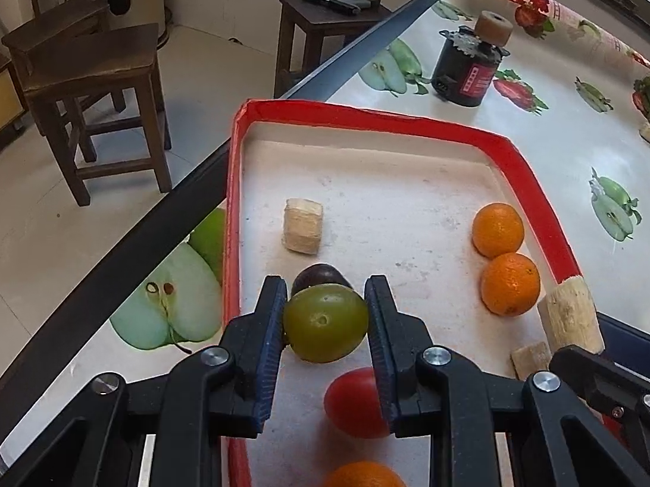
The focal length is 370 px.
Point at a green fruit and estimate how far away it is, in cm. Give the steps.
Location: (327, 318)
Edge pixels: (286, 336), (367, 308)
Span in pixels = √((367 − 286)² + (336 − 308)²) = 86 px
Actual span ≈ 2.6 cm
Distance = focal length × actual span ÷ span in pixels = 370 × 2.6 ÷ 86 = 11.2 cm
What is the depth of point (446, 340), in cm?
17.2
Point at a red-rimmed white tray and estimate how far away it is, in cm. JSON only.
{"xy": [400, 187], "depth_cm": 23.4}
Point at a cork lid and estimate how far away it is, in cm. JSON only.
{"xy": [492, 28], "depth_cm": 27.9}
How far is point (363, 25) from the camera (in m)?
1.109
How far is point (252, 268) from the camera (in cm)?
17.5
